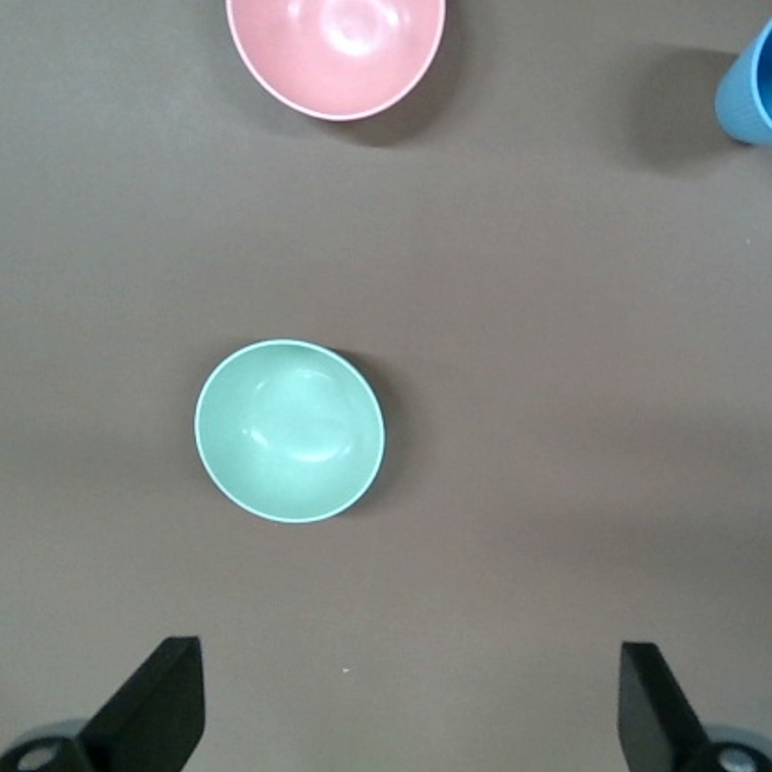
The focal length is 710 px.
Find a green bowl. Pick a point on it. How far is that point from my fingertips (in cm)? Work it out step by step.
Where the fingertips would meet: at (418, 657), depth ≈ 16.4 cm
Green bowl: at (290, 437), depth ≈ 55.7 cm
Forward = object depth - fingertip depth = 55.7 - 16.4 = 39.3 cm
Right of the fingertips ≈ -12.6 cm
Down from the fingertips ≈ -3.0 cm
Distance = √(forward² + right² + down²) = √(39.3² + (-12.6)² + (-3.0)²) = 41.4 cm
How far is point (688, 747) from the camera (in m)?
0.112
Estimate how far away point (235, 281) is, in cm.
53.2
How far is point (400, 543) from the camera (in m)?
0.582
